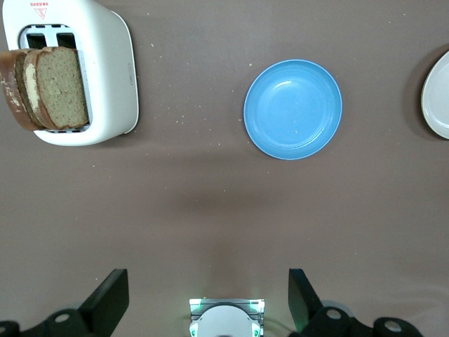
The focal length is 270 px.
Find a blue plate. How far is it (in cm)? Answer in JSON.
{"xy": [292, 111], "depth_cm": 56.3}
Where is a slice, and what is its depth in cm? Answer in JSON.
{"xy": [52, 73], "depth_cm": 35.1}
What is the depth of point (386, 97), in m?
0.562
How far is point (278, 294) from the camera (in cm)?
70.6
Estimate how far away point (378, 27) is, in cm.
52.3
